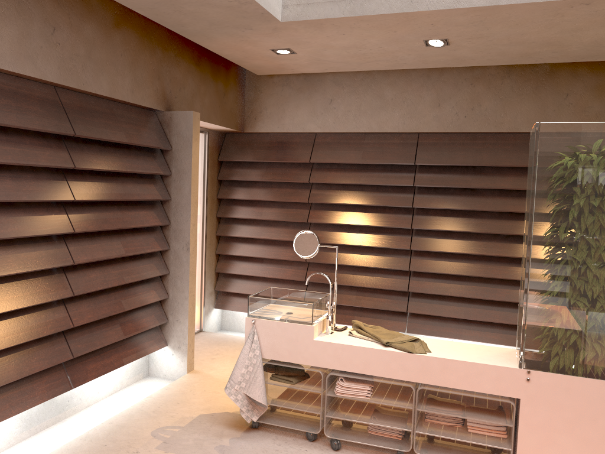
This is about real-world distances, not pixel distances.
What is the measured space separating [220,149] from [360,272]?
1.88 meters

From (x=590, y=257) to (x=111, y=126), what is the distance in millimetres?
2873

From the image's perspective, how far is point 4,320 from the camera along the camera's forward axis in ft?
9.04

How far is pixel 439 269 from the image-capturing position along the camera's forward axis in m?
4.61

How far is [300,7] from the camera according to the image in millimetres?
3270

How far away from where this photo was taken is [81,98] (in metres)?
3.27

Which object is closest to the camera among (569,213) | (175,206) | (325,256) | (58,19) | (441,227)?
(569,213)

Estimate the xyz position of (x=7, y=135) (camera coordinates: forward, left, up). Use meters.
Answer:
(2.72, 1.53, 0.48)

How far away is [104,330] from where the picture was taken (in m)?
3.45

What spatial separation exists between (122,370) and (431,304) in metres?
2.64

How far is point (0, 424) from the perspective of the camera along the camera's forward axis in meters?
2.90

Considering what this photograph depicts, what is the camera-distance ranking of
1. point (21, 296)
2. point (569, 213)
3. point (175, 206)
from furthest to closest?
point (175, 206), point (21, 296), point (569, 213)

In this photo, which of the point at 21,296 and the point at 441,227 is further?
the point at 441,227

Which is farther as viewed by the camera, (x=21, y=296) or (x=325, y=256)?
(x=325, y=256)

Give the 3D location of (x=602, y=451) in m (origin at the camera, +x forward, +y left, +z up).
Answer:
(2.48, -1.42, -1.06)

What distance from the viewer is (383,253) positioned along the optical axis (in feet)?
15.9

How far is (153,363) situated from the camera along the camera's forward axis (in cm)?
414

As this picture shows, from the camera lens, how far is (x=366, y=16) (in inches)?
124

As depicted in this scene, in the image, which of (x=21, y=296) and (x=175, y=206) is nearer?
(x=21, y=296)

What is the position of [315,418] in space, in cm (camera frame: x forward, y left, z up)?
(316, -8, -115)

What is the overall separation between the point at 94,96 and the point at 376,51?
80.0 inches

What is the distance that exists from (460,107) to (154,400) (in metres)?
3.39

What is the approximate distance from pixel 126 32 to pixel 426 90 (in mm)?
2534
